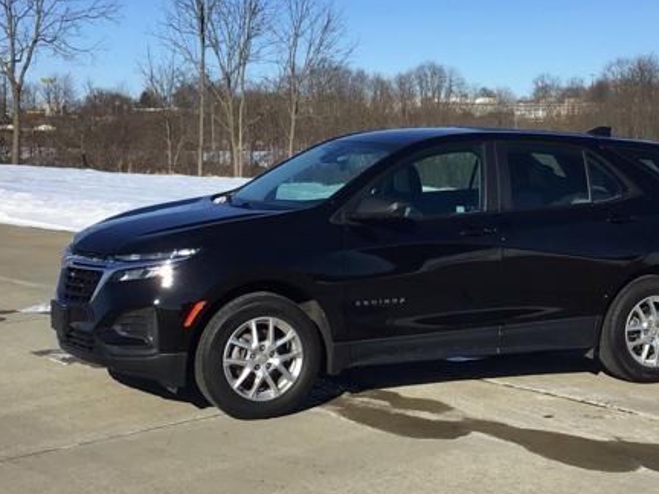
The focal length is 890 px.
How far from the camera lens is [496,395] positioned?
575cm

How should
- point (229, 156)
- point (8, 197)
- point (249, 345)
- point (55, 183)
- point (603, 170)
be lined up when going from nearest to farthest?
1. point (249, 345)
2. point (603, 170)
3. point (8, 197)
4. point (55, 183)
5. point (229, 156)

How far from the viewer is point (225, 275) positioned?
5067 mm

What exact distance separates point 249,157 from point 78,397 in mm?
30915

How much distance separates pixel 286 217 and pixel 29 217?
12220 mm

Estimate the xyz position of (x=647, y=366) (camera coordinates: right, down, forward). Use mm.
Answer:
(2174, 819, 6025)

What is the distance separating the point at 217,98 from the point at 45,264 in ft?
75.1

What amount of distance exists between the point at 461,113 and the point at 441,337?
1308 inches

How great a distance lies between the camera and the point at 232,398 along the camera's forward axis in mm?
5177

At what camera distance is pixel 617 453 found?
15.4 ft

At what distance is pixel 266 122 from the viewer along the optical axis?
117 ft

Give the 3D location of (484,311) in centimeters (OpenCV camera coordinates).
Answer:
(98, 41, 562)

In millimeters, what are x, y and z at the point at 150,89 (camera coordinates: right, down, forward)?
(-9037, -7979, 44989)

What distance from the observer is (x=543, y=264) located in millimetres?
5741

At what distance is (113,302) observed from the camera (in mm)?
5126

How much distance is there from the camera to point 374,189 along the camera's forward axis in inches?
216

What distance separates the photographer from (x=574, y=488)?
424cm

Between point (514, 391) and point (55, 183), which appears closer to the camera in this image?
point (514, 391)

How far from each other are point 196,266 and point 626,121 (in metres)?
24.4

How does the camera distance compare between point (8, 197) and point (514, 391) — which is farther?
point (8, 197)

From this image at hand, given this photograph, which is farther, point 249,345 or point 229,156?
point 229,156

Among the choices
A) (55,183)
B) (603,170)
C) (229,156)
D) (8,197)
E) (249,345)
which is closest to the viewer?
(249,345)

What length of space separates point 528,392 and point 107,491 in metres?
2.81
